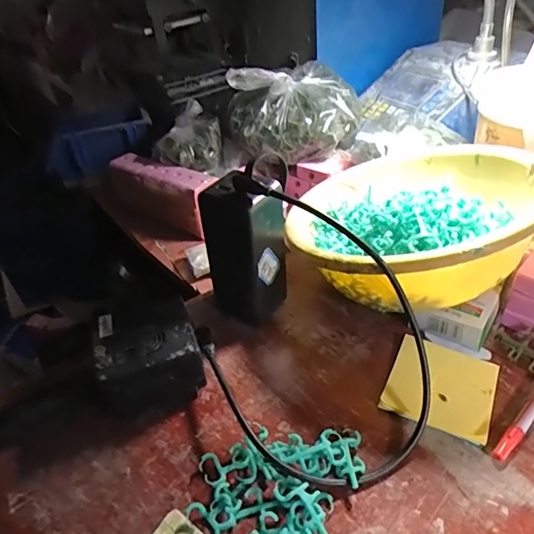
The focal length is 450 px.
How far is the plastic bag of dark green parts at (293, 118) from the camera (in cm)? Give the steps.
Endpoints: (228, 112), (360, 112)
Actual size ≈ 16.5 cm
Size in the image = 360 − 228 = 132 px
Distance from the camera = focal length × actual size / size in the image = 450 × 16.5 / 132 = 56.2 cm
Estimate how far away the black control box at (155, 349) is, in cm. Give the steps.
Endpoints: (130, 296), (130, 415)
Actual size ≈ 9.5 cm
Size in the image = 415 − 296 = 119 px
Distance from the camera = focal length × actual size / size in the image = 450 × 9.5 / 119 = 35.9 cm
